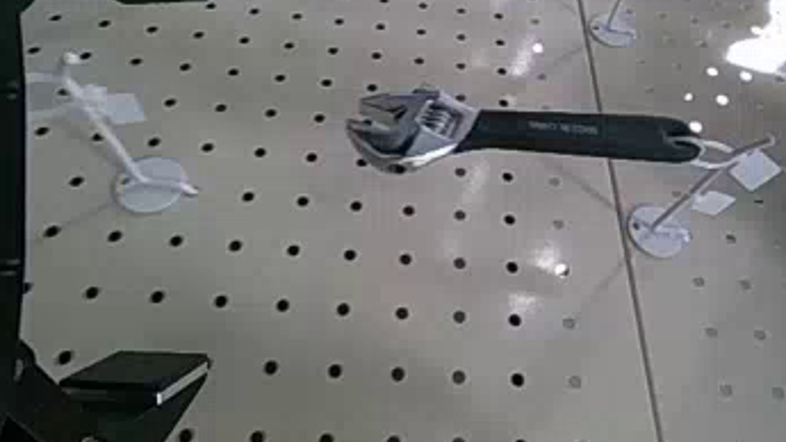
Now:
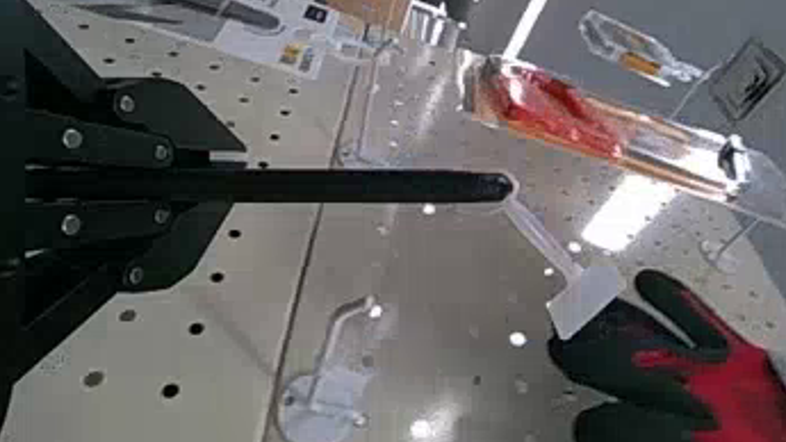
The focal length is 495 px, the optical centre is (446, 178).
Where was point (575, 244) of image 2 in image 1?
out of view
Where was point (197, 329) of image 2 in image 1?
[555, 182]
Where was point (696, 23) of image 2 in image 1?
out of view
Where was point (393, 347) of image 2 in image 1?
[691, 182]
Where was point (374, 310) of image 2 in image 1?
hidden
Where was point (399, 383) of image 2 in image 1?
[705, 208]
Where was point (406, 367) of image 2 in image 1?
[706, 197]
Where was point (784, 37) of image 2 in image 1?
out of view
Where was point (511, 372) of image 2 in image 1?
out of view
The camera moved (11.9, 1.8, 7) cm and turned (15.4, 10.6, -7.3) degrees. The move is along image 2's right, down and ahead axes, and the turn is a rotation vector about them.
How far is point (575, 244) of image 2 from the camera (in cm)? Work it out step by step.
Same point in image 1: out of view, so can't triangulate
Depth by eye ≈ 37.0 cm
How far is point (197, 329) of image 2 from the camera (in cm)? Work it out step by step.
Same point in image 1: (555, 182)
Lens distortion: small
Without the rotation = (555, 182) rotated by (-15.4, -10.6, 7.3) degrees = (454, 325)
Disparity in x = 454 - 197 = 257 px
Pixels from centre = 454 - 446 = 8 px
Depth = (focal length * move right - pixels from centre * move ahead) / disparity = (495 * 11.9 - 8 * 7) / 257 = (5890.5 - 56) / 257 = 5834.5 / 257 = 22.7 cm
